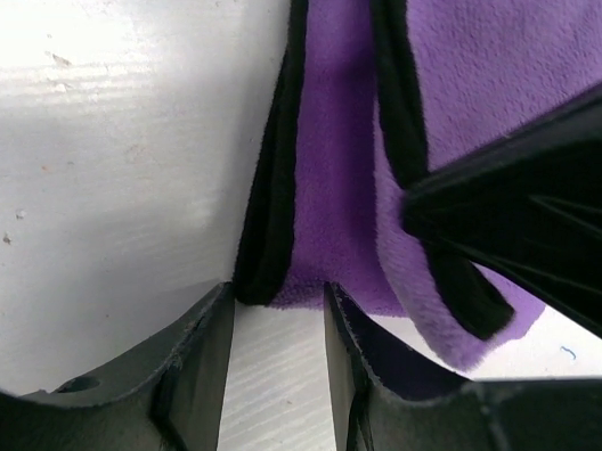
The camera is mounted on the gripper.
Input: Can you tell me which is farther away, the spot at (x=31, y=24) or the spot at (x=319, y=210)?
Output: The spot at (x=319, y=210)
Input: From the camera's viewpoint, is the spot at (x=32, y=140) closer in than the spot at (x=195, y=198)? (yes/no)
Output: Yes
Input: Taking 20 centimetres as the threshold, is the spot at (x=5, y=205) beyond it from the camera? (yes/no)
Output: No
